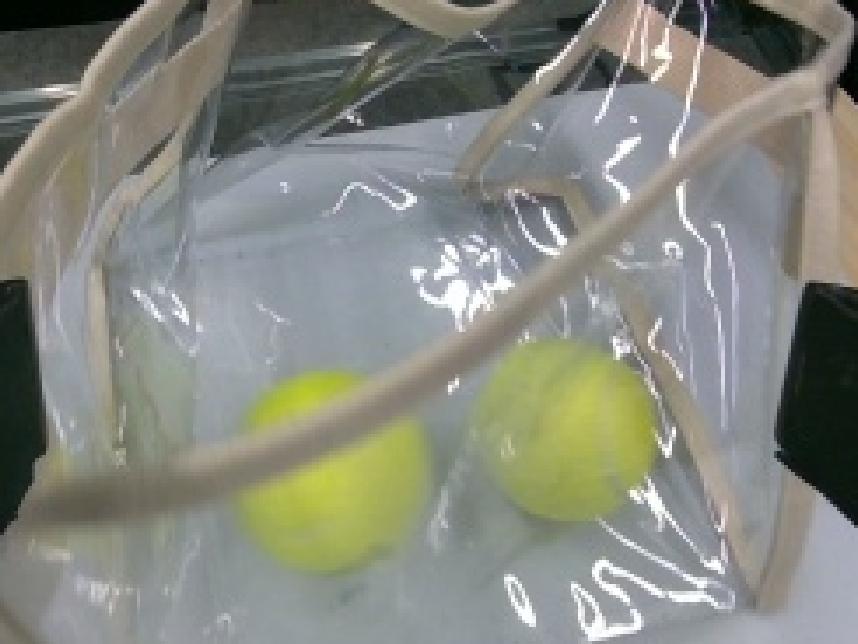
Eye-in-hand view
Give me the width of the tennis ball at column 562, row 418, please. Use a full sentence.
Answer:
For the tennis ball at column 562, row 418, the width is 6.8 centimetres.
